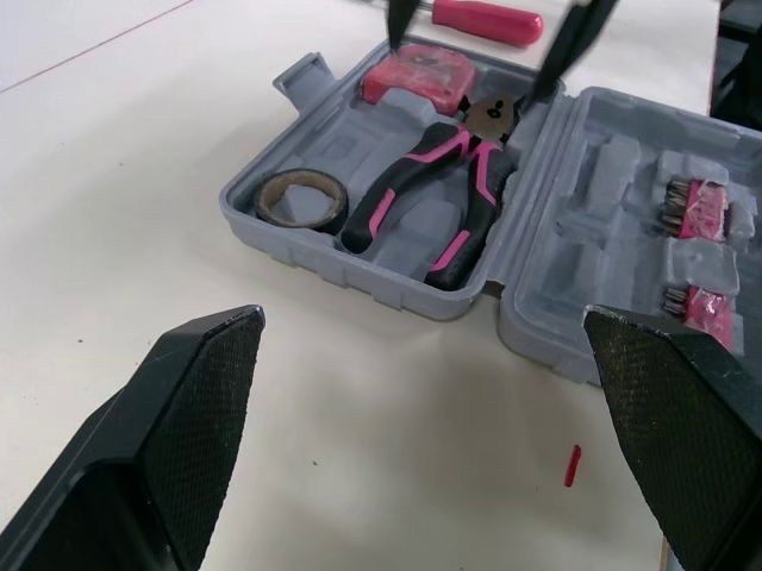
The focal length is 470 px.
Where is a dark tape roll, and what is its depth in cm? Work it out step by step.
Pixel: (274, 187)
Edges: (254, 191), (347, 206)
Size in the image = sqrt((347 - 254)^2 + (206 - 191)^2) = 94 px
True size: about 4.4 cm
Depth = focal length * true size / size in the image = 470 * 4.4 / 94 = 22.0 cm
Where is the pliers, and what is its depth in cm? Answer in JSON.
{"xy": [478, 139], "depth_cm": 25.2}
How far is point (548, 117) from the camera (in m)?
0.268
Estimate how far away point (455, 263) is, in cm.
19.4
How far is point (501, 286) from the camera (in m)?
0.191
